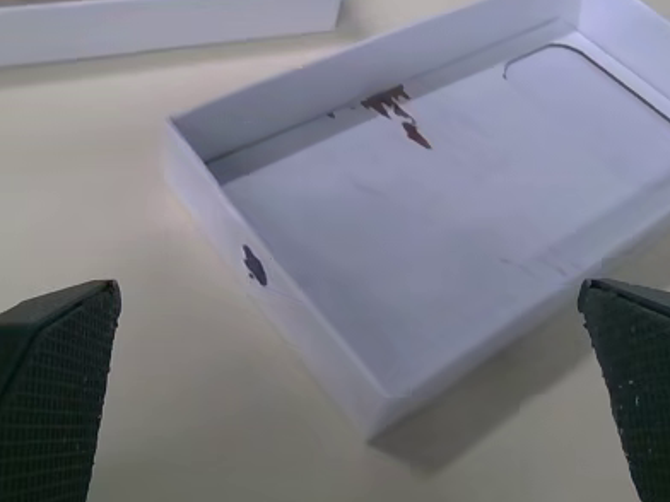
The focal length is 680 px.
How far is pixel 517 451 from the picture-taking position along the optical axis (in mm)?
162

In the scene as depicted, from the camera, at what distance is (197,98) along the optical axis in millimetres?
219

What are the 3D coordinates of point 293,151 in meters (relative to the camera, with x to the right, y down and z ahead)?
(-0.013, -0.031, 0.210)

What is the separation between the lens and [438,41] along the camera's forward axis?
240mm

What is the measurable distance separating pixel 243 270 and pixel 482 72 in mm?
131

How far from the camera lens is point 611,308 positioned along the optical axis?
97 mm

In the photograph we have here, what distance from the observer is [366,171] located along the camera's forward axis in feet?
0.69

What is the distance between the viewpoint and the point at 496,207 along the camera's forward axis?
0.695 feet

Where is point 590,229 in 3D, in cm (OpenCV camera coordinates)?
(7.8, -0.7, 21.2)

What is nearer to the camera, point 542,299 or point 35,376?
point 35,376

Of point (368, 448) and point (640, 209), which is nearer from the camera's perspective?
point (368, 448)

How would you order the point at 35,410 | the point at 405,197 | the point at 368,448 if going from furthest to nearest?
1. the point at 405,197
2. the point at 368,448
3. the point at 35,410

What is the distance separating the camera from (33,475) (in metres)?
0.07

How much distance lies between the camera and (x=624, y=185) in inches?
8.99

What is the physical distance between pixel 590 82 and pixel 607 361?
18.9cm

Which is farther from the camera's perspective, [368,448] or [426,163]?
[426,163]

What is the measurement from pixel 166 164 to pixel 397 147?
7.5 centimetres

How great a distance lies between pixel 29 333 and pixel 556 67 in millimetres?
238

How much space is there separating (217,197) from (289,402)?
5.4 cm

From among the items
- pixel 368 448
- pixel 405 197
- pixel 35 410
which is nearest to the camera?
pixel 35 410

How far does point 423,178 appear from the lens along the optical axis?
0.702 feet

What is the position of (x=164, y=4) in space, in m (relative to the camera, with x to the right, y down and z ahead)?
(-0.056, -0.081, 0.218)
